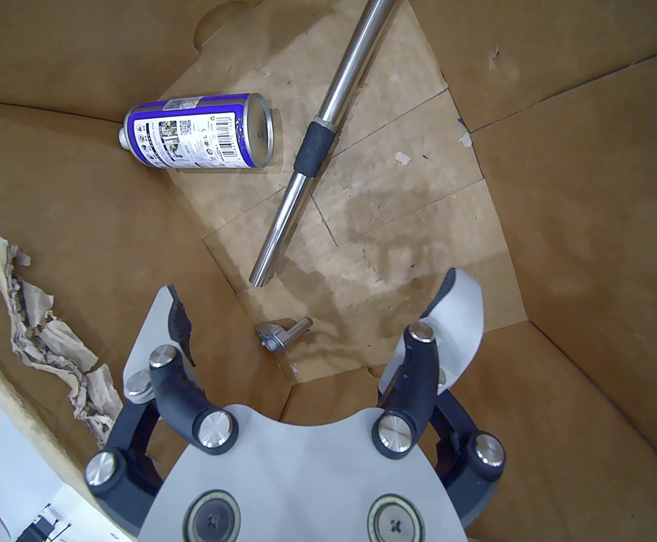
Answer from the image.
**Question:** What's the depth to the can at (197, 130)?
**Answer:** around 15.1 cm

**Question:** At what distance from the camera does the small fitting at (282, 336) appear?
**Answer:** around 22.8 cm

**Question:** Which would the camera see as farther away: the rod at (316, 139) or pixel (196, 306)?
**Answer:** pixel (196, 306)

**Question:** what is distance of pixel (539, 348) to the camera
**Answer:** around 15.6 cm

